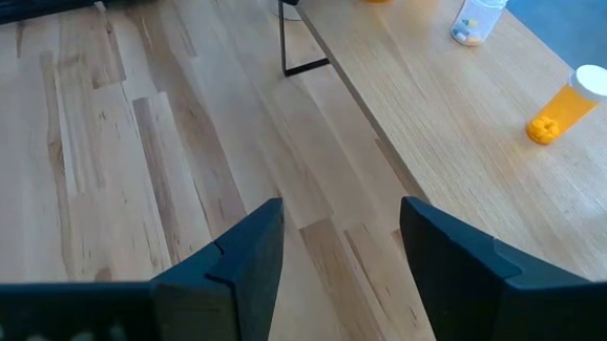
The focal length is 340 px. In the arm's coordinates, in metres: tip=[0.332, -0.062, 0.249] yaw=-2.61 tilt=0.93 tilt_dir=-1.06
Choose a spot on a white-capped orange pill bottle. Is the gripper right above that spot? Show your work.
White-capped orange pill bottle: at (589, 89)
Going straight down, the gripper lands at: (318, 318)
Offset right in the picture ≈ 0.164 m
Offset up in the picture ≈ 0.104 m
Picture right, in the arm's axes = (cos(yaw), sin(yaw)) = (cos(-2.61), sin(-2.61)) = (-0.862, -0.507)
Picture up, in the arm's axes = (-sin(yaw), cos(yaw)) = (0.507, -0.862)
Move = offset right * picture right + offset up * picture up = 0.164 * (-0.862, -0.507) + 0.104 * (0.507, -0.862) = (-0.089, -0.173) m
New position = tip + move = (0.332, -0.062) + (-0.089, -0.173) = (0.243, -0.235) m
Distance to move = sqrt((-0.089)^2 + (-0.173)^2) = 0.195 m
Lined up (within 0.02 m)? 0.195 >= 0.02, so no
